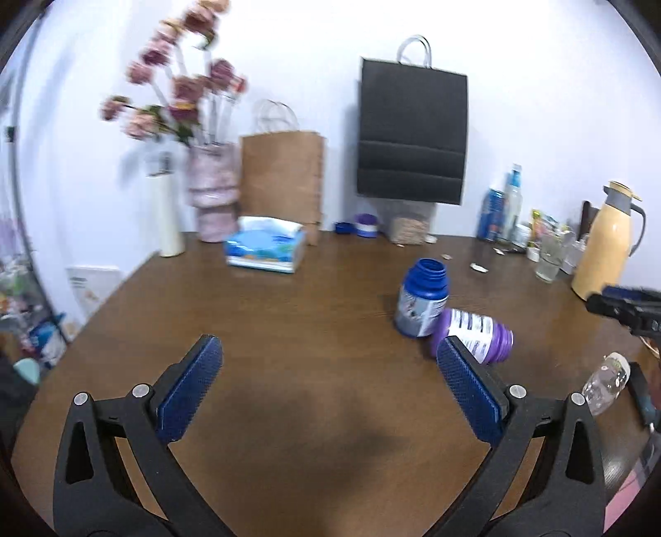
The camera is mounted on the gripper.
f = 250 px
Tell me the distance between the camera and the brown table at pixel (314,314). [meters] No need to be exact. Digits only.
0.36

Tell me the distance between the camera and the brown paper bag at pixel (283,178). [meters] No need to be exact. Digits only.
0.55

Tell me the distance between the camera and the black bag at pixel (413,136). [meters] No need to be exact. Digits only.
0.48

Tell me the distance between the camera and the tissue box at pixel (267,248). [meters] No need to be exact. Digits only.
0.44

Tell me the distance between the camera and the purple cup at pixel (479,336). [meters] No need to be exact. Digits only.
0.25

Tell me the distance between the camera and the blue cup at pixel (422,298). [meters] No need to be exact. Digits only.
0.29

